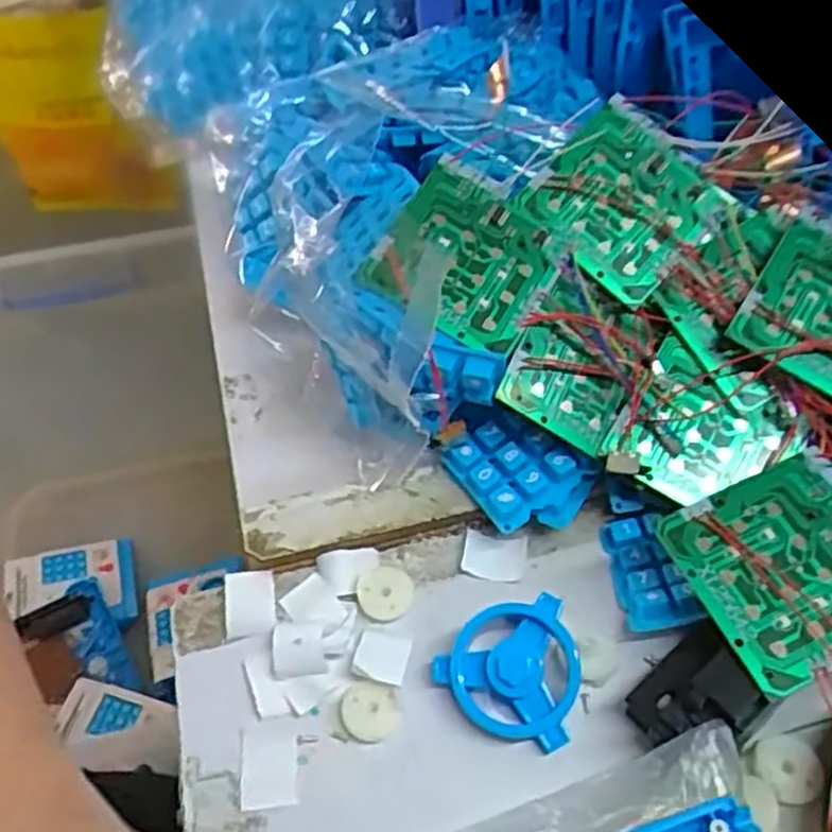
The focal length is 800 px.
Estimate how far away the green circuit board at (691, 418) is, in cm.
33.4
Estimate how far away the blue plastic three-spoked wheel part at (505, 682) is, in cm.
30.5
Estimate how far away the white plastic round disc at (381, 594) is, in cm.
33.4
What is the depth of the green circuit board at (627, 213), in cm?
35.7
